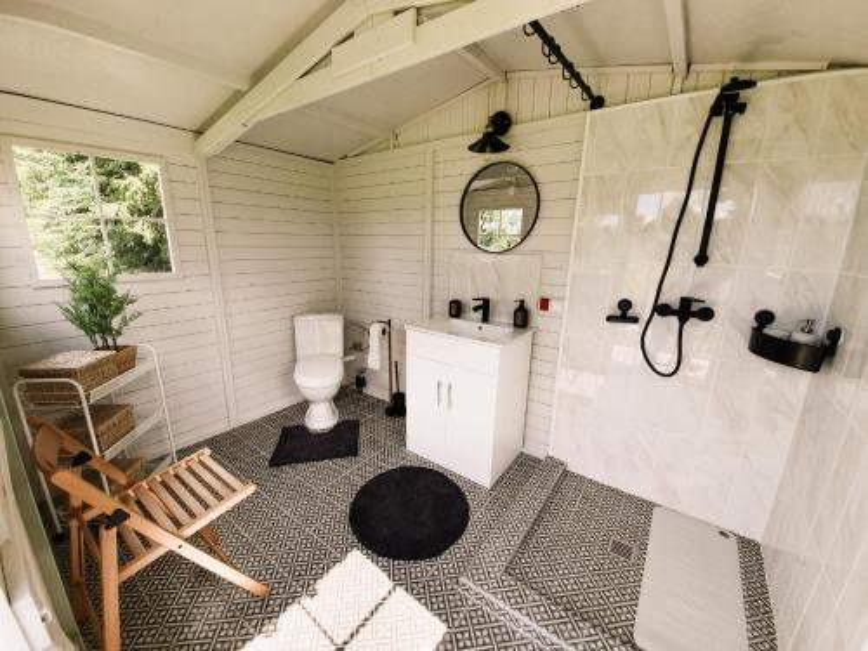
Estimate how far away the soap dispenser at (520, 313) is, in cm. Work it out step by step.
Edges: (522, 298), (520, 328)
Physical size ≈ 19.7 cm
Size in the image = √((522 - 520)² + (328 - 298)²) = 30 px
Focal length ≈ 350 px
Distance = focal length · physical size / size in the image = 350 · 19.7 / 30 = 229.8 cm
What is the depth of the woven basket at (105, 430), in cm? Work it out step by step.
Edges: (60, 429), (132, 405)
Physical size ≈ 38.1 cm
Size in the image = √((132 - 60)² + (429 - 405)²) = 76 px
Distance = focal length · physical size / size in the image = 350 · 38.1 / 76 = 175.5 cm
